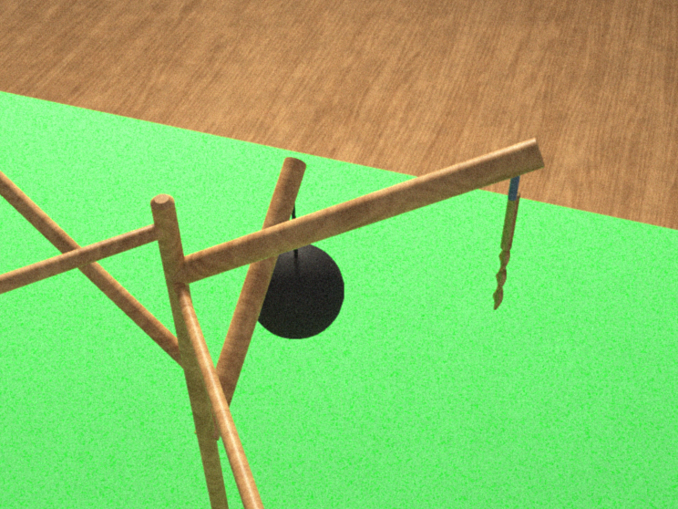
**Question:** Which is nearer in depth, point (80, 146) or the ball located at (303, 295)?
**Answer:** The ball located at (303, 295)

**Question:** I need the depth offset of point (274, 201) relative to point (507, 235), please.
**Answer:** 14.1 cm

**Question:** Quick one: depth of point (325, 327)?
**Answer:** 60.5 cm

